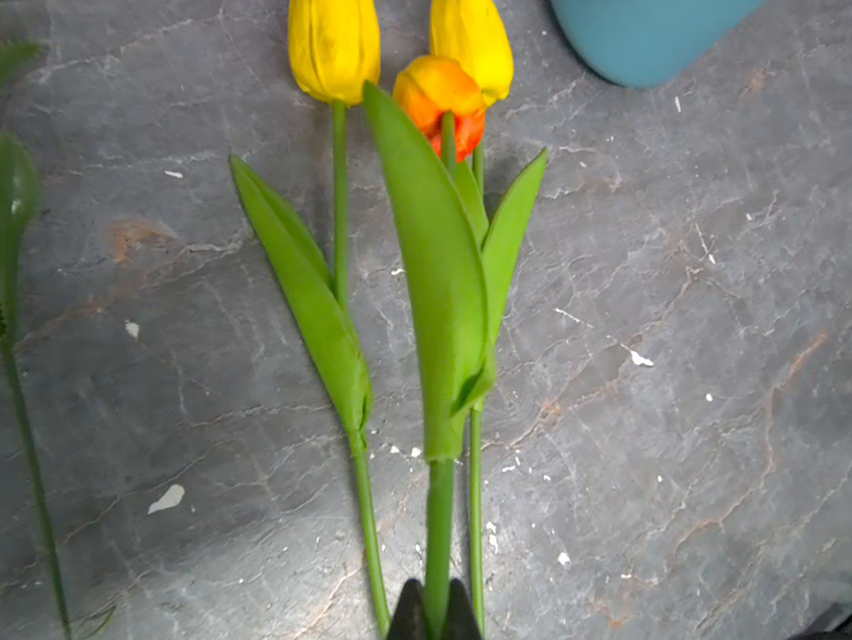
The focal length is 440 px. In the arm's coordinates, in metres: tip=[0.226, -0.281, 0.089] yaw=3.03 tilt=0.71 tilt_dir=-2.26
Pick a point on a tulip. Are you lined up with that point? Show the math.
Tulip: pixel (436, 88)
Spot straight below the gripper: (343, 506)
Offset right in the image: about 0.020 m
Offset up in the image: about 0.139 m
Image right, in the arm's axes = (cos(yaw), sin(yaw)) = (cos(3.03), sin(3.03)) = (-0.994, 0.111)
Image up, in the arm's axes = (-sin(yaw), cos(yaw)) = (-0.111, -0.994)
Move = offset right * image right + offset up * image up = 0.020 * (-0.994, 0.111) + 0.139 * (-0.111, -0.994) = (-0.035, -0.136) m
Target = tip + move = (0.226, -0.281) + (-0.035, -0.136) = (0.191, -0.417) m
Distance to move = sqrt((-0.035)^2 + (-0.136)^2) = 0.140 m
Lined up (within 0.02 m)? 0.140 >= 0.02, so no
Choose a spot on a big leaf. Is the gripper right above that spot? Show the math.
Big leaf: pixel (326, 328)
Spot straight below the gripper: (343, 506)
Offset right in the image: about -0.011 m
Offset up in the image: about 0.062 m
Image right, in the arm's axes = (cos(yaw), sin(yaw)) = (cos(3.03), sin(3.03)) = (-0.994, 0.111)
Image up, in the arm's axes = (-sin(yaw), cos(yaw)) = (-0.111, -0.994)
Move = offset right * image right + offset up * image up = -0.011 * (-0.994, 0.111) + 0.062 * (-0.111, -0.994) = (0.004, -0.063) m
Target = tip + move = (0.226, -0.281) + (0.004, -0.063) = (0.230, -0.344) m
Distance to move = sqrt(0.004^2 + (-0.063)^2) = 0.063 m
Lined up (within 0.02 m)? 0.063 >= 0.02, so no
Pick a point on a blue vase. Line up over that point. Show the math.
Blue vase: pixel (647, 0)
Spot straight below the gripper: (343, 506)
Offset right in the image: about 0.120 m
Offset up in the image: about 0.203 m
Image right, in the arm's axes = (cos(yaw), sin(yaw)) = (cos(3.03), sin(3.03)) = (-0.994, 0.111)
Image up, in the arm's axes = (-sin(yaw), cos(yaw)) = (-0.111, -0.994)
Move = offset right * image right + offset up * image up = 0.120 * (-0.994, 0.111) + 0.203 * (-0.111, -0.994) = (-0.142, -0.188) m
Target = tip + move = (0.226, -0.281) + (-0.142, -0.188) = (0.084, -0.469) m
Distance to move = sqrt((-0.142)^2 + (-0.188)^2) = 0.236 m
Lined up before moving (within 0.02 m)? 0.236 >= 0.02, so no
